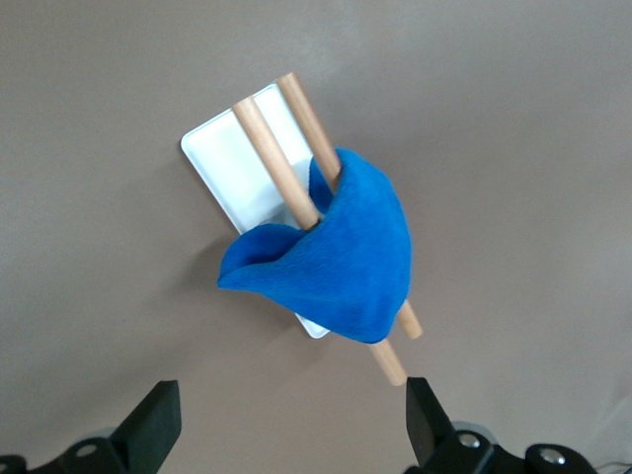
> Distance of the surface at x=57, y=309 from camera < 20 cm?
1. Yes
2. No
2
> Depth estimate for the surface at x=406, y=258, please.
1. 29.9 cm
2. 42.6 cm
1
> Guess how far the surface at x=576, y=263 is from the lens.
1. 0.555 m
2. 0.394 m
1
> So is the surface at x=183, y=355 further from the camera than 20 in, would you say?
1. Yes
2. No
2
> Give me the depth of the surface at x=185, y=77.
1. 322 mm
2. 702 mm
1
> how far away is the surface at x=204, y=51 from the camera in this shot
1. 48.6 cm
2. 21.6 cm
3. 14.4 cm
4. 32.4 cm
4
